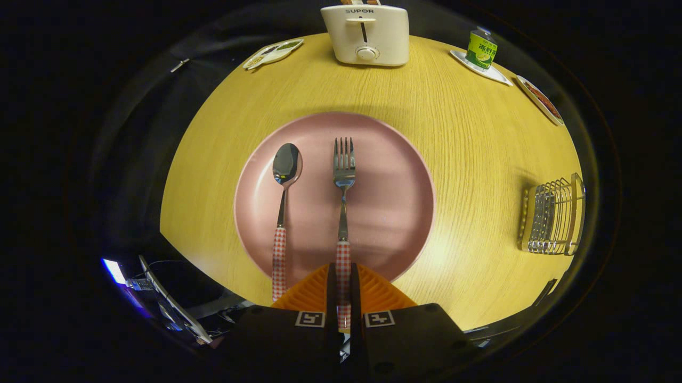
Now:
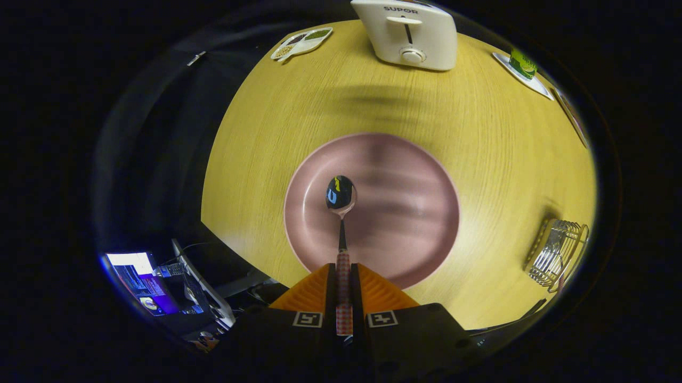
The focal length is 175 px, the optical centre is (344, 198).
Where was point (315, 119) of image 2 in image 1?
[272, 115]
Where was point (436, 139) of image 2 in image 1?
[390, 120]
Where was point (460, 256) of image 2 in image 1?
[440, 239]
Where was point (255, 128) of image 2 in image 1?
[217, 130]
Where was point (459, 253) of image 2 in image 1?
[438, 235]
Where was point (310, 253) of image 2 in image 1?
[261, 251]
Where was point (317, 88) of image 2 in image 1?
[278, 89]
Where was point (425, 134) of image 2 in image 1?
[378, 118]
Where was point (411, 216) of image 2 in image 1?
[371, 195]
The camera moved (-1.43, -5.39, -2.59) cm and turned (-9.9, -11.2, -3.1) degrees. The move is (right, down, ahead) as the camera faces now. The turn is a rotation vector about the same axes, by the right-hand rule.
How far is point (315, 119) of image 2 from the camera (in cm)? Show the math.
Same point in image 1: (272, 115)
Lens distortion: too large to triangulate
Depth ≈ 24.4 cm
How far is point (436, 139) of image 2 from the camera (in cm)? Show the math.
Same point in image 1: (390, 120)
Lens distortion: too large to triangulate
Depth ≈ 18.2 cm
